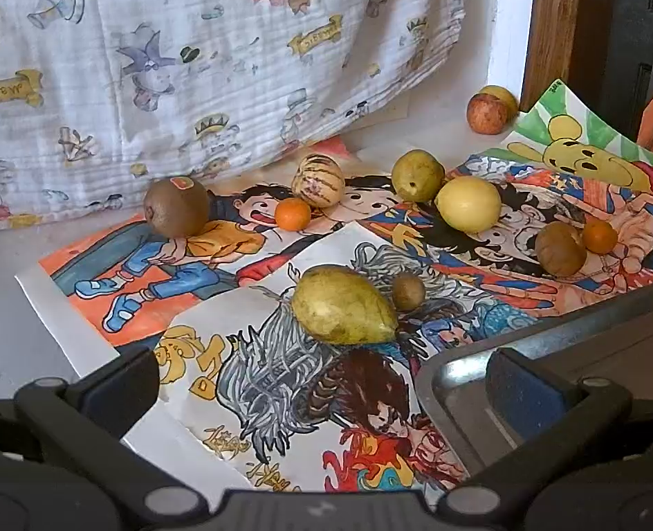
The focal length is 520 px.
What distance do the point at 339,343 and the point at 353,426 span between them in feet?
0.222

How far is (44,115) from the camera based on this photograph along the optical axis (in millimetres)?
346

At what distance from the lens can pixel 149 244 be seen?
0.440 m

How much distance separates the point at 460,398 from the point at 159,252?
277 mm

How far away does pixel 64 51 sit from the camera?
33.0 centimetres

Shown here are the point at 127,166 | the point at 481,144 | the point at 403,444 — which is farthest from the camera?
the point at 481,144

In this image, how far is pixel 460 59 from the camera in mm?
734

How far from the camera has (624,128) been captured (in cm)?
86.2

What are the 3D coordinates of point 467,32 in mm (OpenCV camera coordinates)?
(222, -358, 720)

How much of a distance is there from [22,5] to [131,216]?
0.727 feet

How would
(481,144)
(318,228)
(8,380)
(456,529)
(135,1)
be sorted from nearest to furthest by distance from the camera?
(456,529) < (8,380) < (135,1) < (318,228) < (481,144)

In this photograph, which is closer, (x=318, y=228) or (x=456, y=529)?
(x=456, y=529)

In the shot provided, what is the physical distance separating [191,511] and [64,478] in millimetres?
19

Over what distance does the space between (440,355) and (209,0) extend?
33.6 centimetres

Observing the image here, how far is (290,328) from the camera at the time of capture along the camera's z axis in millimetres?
367

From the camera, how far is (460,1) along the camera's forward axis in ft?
2.037

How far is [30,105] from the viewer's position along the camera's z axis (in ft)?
1.093

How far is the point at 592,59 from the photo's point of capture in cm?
78.4

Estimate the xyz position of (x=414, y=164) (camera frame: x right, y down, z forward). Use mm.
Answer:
(89, -102, 510)

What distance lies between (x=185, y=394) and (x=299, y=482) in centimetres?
9.2

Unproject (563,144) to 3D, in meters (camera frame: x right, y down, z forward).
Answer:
(0.356, -0.177, 0.698)

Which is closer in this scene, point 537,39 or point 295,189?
point 295,189

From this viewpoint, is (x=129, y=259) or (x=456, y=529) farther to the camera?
(x=129, y=259)
